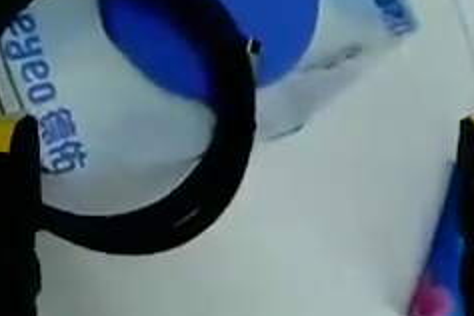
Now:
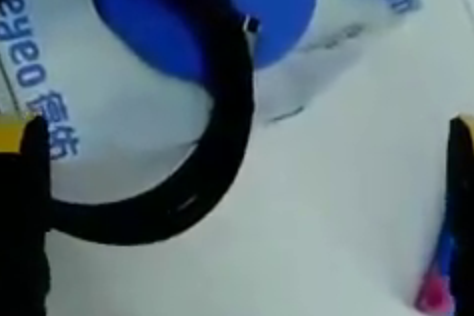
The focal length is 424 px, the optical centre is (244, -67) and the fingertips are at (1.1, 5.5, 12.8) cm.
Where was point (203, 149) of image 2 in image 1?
[206, 164]
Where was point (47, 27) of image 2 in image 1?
[57, 46]
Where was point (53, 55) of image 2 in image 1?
[62, 73]
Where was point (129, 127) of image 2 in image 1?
[136, 143]
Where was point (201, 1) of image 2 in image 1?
[206, 23]
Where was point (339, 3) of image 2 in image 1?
[338, 24]
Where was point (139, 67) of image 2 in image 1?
[145, 85]
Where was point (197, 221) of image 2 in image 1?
[198, 233]
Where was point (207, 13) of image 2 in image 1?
[212, 35]
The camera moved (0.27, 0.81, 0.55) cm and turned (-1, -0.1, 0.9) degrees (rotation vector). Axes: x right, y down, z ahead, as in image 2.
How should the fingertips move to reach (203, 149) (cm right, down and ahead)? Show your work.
In image 1: (206, 164)
Lens distortion: too large to triangulate
Estimated depth ≈ 16.4 cm
Right of the camera ≈ -1.7 cm
Down from the camera ≈ 9.3 cm
Offset = (right, down, depth) - fingertips = (-1.7, 9.3, 16.4) - (1.1, 5.5, 12.8) = (-2.8, 3.8, 3.6) cm
Is that point where the fingertips would close? no
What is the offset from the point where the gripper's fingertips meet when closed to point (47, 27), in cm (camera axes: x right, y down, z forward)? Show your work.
In image 1: (57, 46)
Lens distortion: too large to triangulate
Estimated depth ≈ 15.6 cm
Right of the camera ≈ -8.0 cm
Down from the camera ≈ 3.8 cm
Offset = (right, down, depth) - fingertips = (-8.0, 3.8, 15.6) - (1.1, 5.5, 12.8) = (-9.1, -1.7, 2.8) cm
Is that point where the fingertips would close? no
